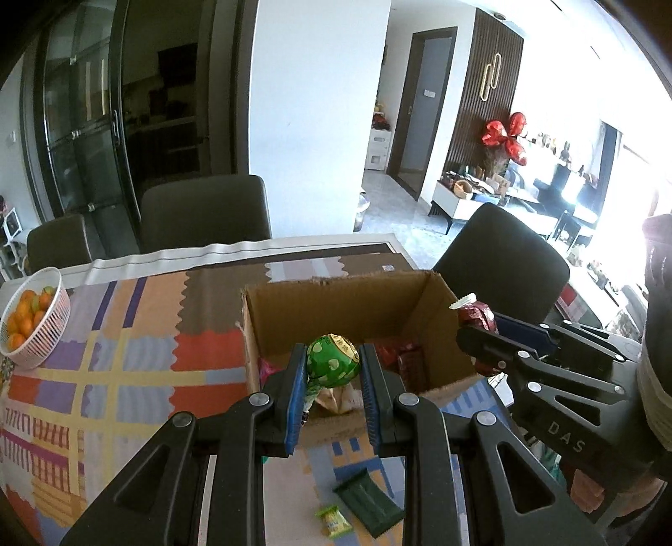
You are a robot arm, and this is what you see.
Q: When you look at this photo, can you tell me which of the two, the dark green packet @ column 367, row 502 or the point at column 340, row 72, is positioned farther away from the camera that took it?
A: point at column 340, row 72
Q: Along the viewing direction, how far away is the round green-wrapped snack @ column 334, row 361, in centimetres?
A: 10.4
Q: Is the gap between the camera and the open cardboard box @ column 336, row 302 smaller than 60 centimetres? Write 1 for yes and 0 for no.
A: 1
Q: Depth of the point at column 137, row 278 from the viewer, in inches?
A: 17.6
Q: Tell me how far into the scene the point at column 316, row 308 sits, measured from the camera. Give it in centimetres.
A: 30.2
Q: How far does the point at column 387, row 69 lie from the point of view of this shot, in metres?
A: 2.654
